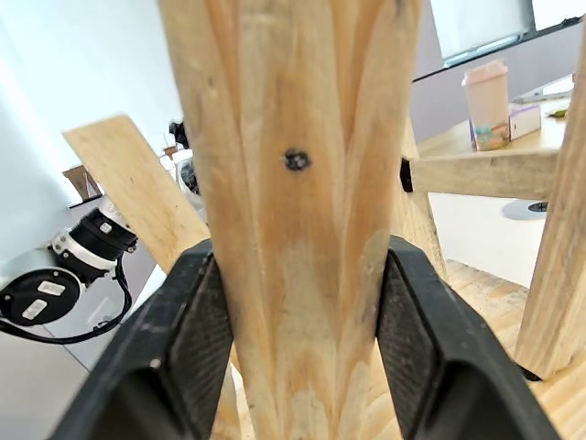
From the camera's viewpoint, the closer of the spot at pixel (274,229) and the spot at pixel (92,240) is the spot at pixel (274,229).
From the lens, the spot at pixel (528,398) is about 1.8 in away.
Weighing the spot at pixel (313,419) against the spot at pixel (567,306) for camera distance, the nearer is the spot at pixel (313,419).
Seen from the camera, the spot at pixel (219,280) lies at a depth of 2.8 in.
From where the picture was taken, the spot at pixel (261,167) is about 2.4 in away.
